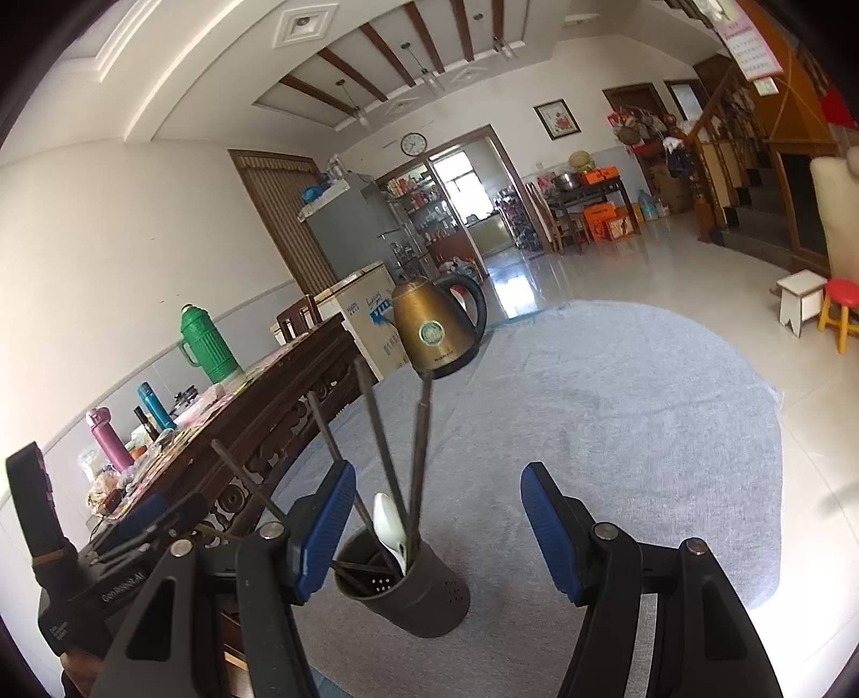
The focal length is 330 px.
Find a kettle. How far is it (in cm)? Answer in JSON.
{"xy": [439, 337], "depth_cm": 68.0}
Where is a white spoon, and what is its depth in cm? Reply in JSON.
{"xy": [386, 522], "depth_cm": 24.3}
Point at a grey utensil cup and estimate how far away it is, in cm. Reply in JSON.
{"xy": [428, 602], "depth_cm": 21.0}
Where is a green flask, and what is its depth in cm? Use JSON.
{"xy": [201, 335], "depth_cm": 92.5}
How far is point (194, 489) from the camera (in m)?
0.463
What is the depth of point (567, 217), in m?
3.406
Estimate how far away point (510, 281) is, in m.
3.607
